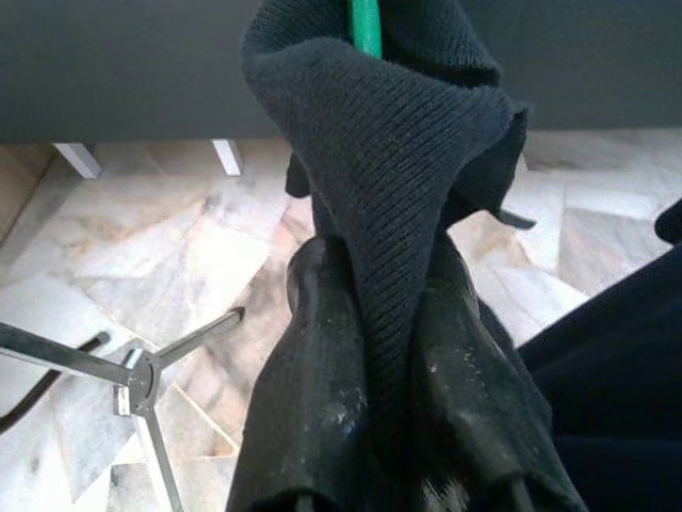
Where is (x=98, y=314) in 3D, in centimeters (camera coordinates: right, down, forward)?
(-53.4, 12.2, 91.8)

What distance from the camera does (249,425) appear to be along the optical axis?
2.26 inches

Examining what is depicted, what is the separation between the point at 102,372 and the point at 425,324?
496 millimetres

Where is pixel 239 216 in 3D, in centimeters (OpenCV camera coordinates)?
(-25.7, -10.1, 104.1)

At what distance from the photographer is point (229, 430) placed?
2.555ft

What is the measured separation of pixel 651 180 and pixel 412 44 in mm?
1200

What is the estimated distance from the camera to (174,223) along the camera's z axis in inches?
40.88

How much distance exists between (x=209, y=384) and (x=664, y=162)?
1.182m

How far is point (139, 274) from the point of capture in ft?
3.172

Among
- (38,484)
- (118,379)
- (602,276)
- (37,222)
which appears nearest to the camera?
(118,379)

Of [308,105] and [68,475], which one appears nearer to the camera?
[308,105]

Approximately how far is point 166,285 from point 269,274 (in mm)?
230

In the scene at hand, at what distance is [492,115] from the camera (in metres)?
0.071

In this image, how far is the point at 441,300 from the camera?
0.062m

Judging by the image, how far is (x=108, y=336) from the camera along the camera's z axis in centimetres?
88.3

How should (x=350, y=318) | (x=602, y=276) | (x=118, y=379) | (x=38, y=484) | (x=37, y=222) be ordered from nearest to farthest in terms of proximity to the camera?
(x=350, y=318)
(x=118, y=379)
(x=38, y=484)
(x=602, y=276)
(x=37, y=222)

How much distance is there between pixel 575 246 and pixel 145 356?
0.890 metres

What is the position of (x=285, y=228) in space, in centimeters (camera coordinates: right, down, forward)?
(-14.2, -6.8, 101.4)

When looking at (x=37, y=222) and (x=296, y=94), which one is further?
(x=37, y=222)

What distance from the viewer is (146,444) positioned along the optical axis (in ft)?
1.700

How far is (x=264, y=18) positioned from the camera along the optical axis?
0.295 ft

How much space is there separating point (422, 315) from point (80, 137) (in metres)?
0.996

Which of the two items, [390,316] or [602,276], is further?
[602,276]
